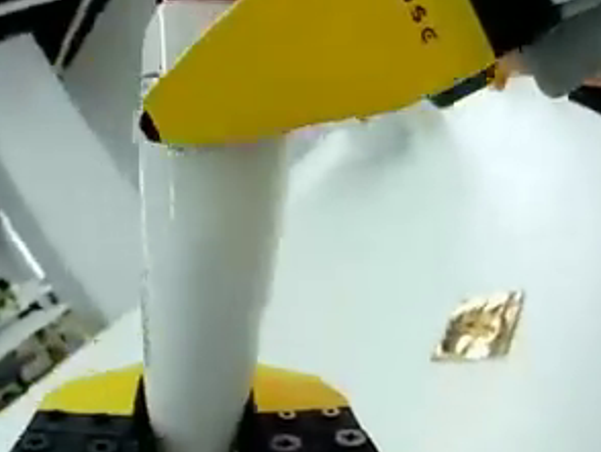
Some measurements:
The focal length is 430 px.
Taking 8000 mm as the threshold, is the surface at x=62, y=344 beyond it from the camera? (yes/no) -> No.
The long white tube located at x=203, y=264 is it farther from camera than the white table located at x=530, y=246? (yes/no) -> No.
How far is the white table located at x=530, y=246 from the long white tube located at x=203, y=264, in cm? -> Straight line: 34.8 cm.
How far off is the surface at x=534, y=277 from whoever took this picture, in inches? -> That's 12.0 in.
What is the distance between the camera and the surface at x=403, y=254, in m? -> Looks like 0.485 m.
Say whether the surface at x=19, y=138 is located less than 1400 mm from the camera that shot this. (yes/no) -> No.
